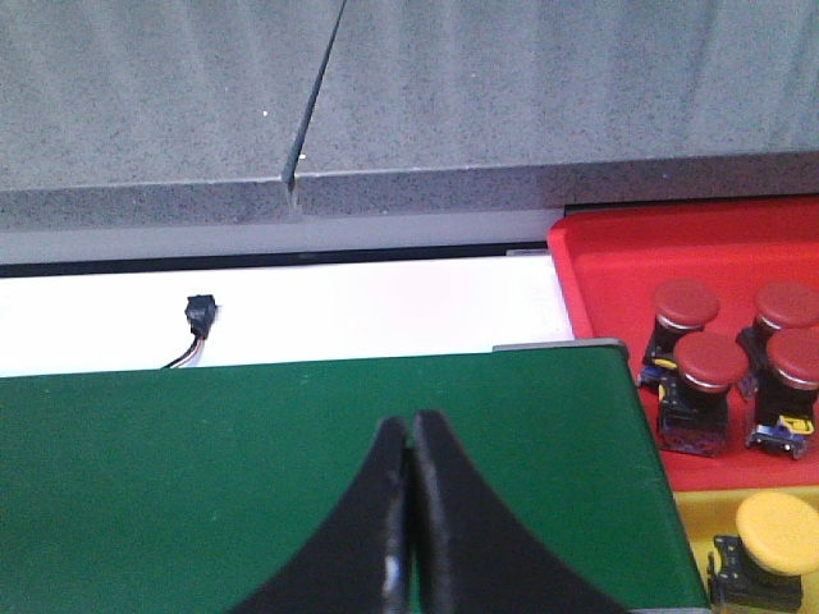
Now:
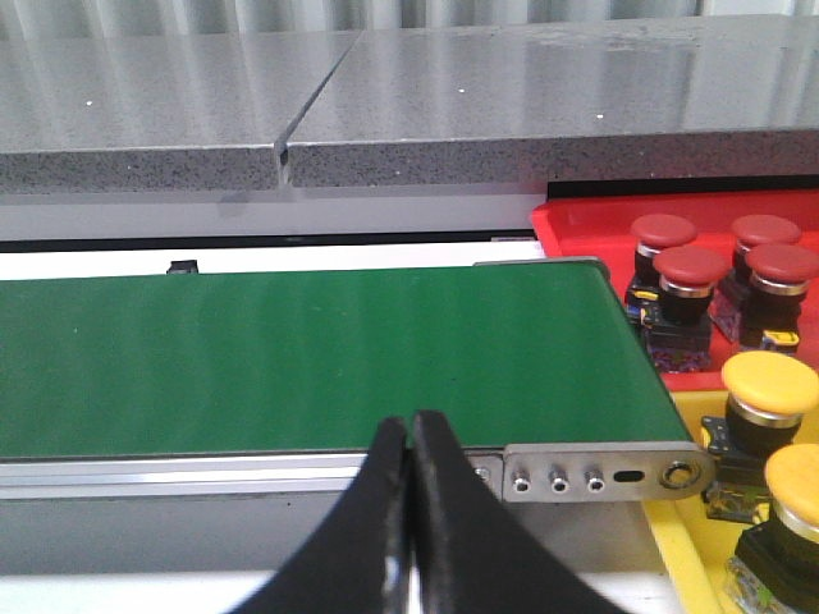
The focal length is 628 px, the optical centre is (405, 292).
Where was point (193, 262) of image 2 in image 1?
[210, 298]
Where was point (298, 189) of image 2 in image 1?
[309, 216]
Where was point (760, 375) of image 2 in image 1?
[772, 528]
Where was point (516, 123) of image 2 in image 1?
[533, 137]
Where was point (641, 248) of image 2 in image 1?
[661, 319]
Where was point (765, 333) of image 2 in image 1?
[781, 418]
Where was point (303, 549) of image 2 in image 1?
on the gripper
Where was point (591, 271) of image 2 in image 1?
[611, 361]
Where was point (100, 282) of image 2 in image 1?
[127, 377]
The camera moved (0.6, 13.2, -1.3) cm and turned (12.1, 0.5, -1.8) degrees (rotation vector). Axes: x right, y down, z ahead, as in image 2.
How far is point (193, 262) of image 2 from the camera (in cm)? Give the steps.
Match in image 1: (210, 298)
Lens distortion: small
Without the rotation = (210, 298) rotated by (-12.1, -0.5, 1.8) degrees = (197, 427)
Parallax in y = 427 - 262 = 165 px
Pixels from centre = 427 - 292 = 135 px
Depth = (focal length * move down - pixels from centre * move ahead) / parallax = (628 * 13.2 - 135 * (-1.3)) / 165 = (8289.6 - (-175.5)) / 165 = 8465.1 / 165 = 51.3 cm
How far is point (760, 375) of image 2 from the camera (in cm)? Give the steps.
Match in image 1: (772, 528)
Lens distortion: small
Without the rotation = (772, 528) rotated by (-12.1, -0.5, 1.8) degrees = (795, 707)
Parallax in y = 707 - 375 = 332 px
Pixels from centre = 707 - 292 = 415 px
Depth = (focal length * move down - pixels from centre * move ahead) / parallax = (628 * 13.2 - 415 * (-1.3)) / 332 = (8289.6 - (-539.5)) / 332 = 8829.1 / 332 = 26.6 cm
